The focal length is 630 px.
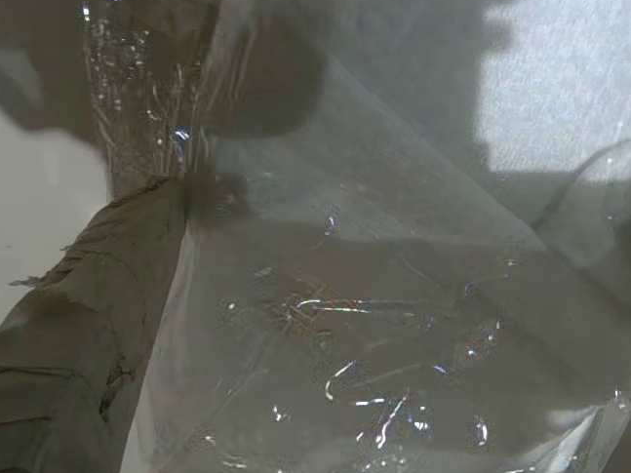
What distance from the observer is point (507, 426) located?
0.178 m

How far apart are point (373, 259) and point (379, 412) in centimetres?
4.4

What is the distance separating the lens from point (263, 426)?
180 millimetres

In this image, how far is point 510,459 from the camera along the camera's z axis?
0.182m

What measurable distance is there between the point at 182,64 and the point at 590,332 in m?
0.129

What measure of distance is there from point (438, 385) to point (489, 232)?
46 millimetres

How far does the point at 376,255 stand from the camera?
0.164 meters

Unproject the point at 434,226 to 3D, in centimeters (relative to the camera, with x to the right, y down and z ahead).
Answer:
(3.1, -0.3, 16.1)

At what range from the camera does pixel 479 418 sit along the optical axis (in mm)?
176

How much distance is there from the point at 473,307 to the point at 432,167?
4.2 cm

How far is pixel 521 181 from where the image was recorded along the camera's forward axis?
0.154 metres

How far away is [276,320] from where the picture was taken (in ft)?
0.559

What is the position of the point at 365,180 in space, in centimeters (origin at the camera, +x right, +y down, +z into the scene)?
(1.3, -1.4, 15.6)

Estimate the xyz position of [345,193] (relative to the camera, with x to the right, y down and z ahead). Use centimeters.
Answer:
(0.8, -1.1, 15.8)

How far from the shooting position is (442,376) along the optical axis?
173 mm

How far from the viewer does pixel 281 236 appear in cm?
16.4

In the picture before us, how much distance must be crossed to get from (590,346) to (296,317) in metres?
0.083

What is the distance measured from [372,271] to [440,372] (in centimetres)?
3.5
